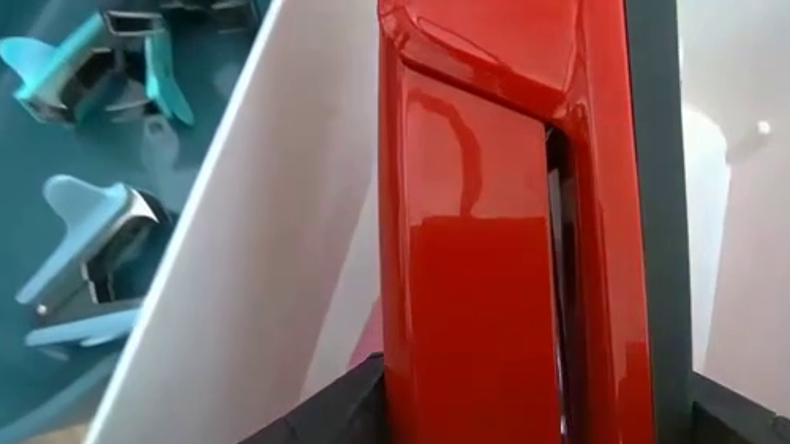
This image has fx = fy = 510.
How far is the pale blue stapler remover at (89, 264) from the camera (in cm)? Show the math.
Physical size ≈ 4.6 cm
Edges: (70, 342), (110, 186)
Apparent size = √((110 − 70)² + (342 − 186)²) = 161 px
Depth = focal length × physical size ÷ apparent size = 510 × 4.6 ÷ 161 = 14.6 cm
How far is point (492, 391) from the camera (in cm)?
7.5
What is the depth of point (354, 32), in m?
0.138
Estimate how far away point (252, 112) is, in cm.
10.3
